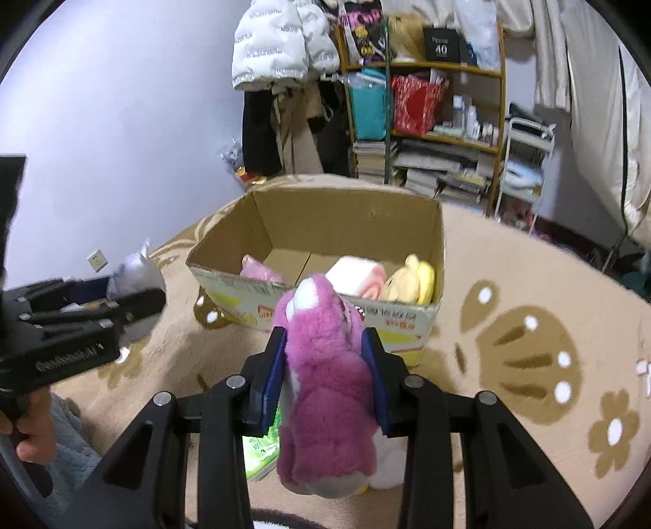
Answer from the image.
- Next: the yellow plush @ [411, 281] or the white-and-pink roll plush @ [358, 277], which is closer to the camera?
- The yellow plush is nearer the lens.
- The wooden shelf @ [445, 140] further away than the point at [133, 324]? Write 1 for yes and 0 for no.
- 1
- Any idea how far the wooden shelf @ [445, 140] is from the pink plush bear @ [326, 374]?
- It comes to 105.8 centimetres.
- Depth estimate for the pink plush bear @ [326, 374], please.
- Close to 8.8 centimetres.
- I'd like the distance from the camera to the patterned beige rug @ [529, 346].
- Close to 21.1 centimetres.
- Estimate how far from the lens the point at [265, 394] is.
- 7.3 centimetres, roughly.
